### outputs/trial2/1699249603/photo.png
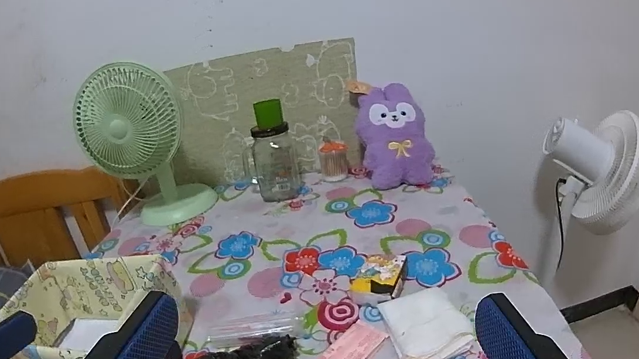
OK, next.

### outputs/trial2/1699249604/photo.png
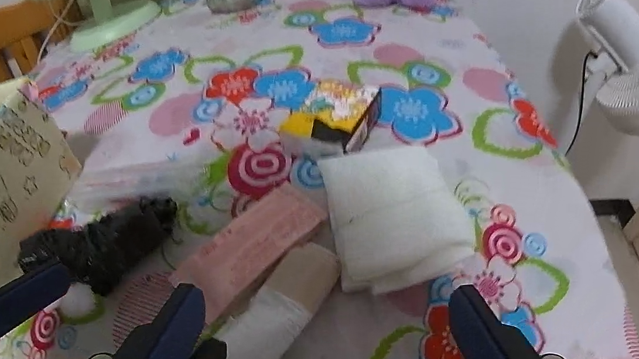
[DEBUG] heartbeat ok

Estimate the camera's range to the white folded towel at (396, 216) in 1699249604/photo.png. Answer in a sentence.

Its depth is about 184 mm.

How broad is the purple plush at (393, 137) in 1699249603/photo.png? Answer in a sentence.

I'd say 127 mm.

